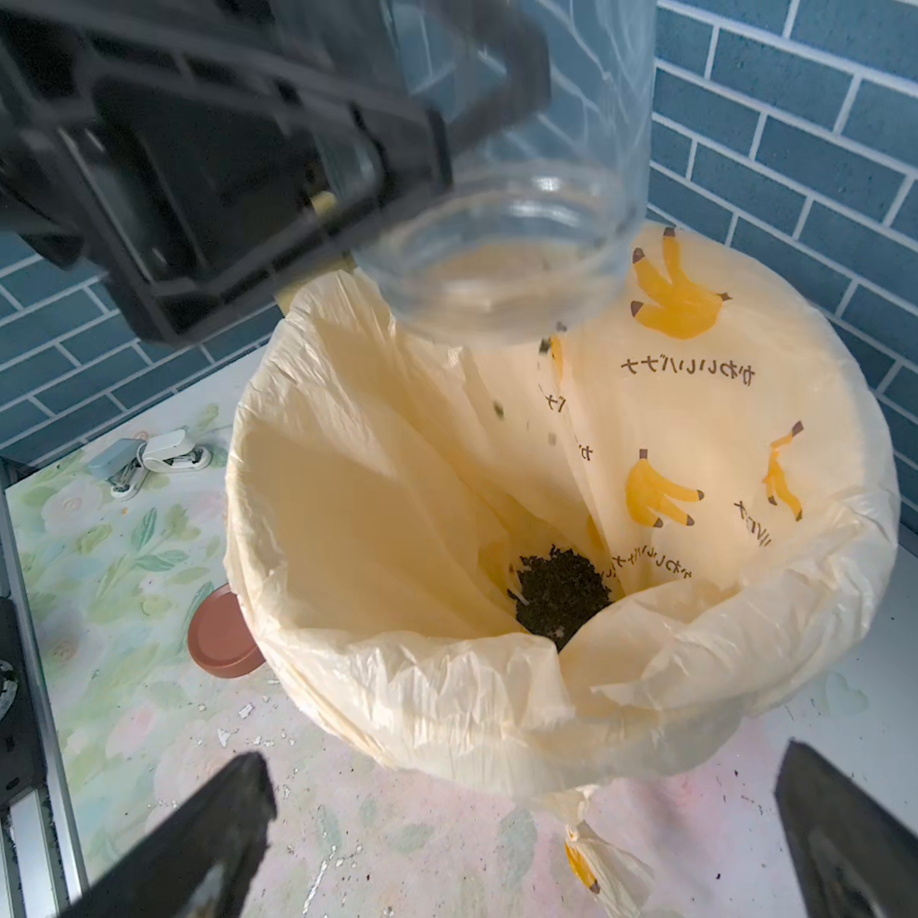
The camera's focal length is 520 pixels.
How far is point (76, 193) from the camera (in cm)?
9.9
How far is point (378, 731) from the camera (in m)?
0.16
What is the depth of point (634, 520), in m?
0.38
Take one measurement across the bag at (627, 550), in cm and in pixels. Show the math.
Actual size ~ 25.8 cm
Endpoints: (279, 329), (819, 672)
Size in pixels = sqrt((819 - 279)**2 + (672 - 329)**2) = 640 px
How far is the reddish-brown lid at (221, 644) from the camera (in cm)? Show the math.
Actual size ~ 8.0 cm
Endpoints: (203, 601), (235, 676)
Size in pixels = sqrt((235 - 203)**2 + (676 - 601)**2) = 82 px
Depth = focal length * actual size / size in pixels = 520 * 8.0 / 82 = 50.7 cm
